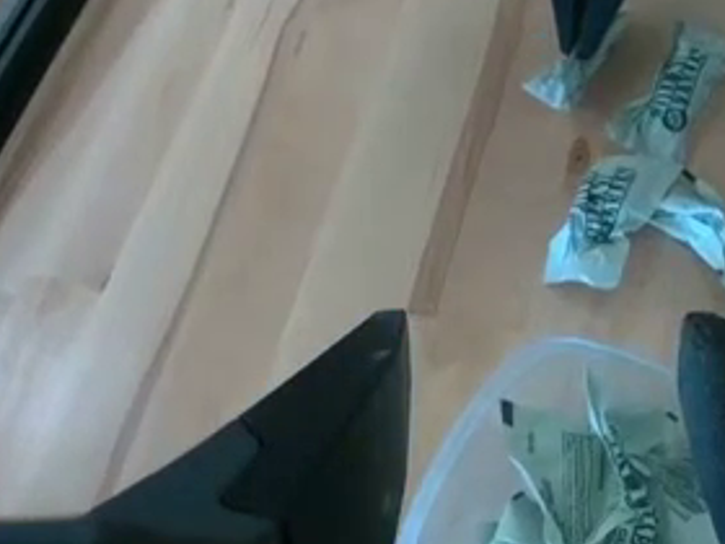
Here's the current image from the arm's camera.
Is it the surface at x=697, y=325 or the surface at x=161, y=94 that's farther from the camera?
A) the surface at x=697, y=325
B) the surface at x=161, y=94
B) the surface at x=161, y=94
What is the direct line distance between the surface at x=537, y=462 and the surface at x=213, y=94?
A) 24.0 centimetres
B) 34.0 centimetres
A) 24.0 centimetres
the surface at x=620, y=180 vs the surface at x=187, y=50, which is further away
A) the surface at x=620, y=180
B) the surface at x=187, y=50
B) the surface at x=187, y=50
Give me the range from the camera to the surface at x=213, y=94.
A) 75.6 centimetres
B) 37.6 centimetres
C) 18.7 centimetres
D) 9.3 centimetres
B) 37.6 centimetres
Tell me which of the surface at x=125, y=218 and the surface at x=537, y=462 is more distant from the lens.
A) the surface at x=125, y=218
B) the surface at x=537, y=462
A) the surface at x=125, y=218
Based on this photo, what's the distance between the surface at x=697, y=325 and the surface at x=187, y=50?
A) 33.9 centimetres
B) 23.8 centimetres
A) 33.9 centimetres
